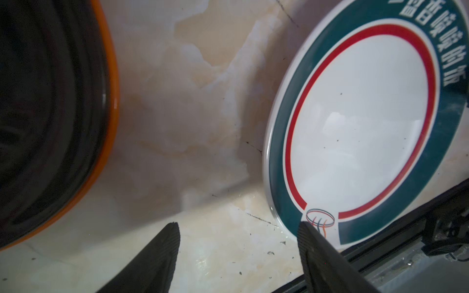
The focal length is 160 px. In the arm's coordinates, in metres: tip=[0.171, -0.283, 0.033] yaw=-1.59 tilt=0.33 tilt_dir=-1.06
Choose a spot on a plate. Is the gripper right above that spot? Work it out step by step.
Plate: at (368, 106)
Going straight down, the gripper lands at: (224, 205)
Error right in the picture ≈ 0.106 m
Error up in the picture ≈ 0.063 m
Picture right, in the arm's axes = (cos(yaw), sin(yaw)) = (cos(-1.59), sin(-1.59)) = (-0.019, -1.000)
Picture up, in the arm's axes = (-sin(yaw), cos(yaw)) = (1.000, -0.019)
Move = error right × picture right + error up × picture up = 0.106 × (-0.019, -1.000) + 0.063 × (1.000, -0.019) = (0.061, -0.107) m
New position = tip + move = (0.171, -0.283) + (0.061, -0.107) = (0.232, -0.390) m
Distance to move = √(0.061² + (-0.107)²) = 0.123 m
Lined up (within 0.02 m)? 0.123 ≥ 0.02, so no
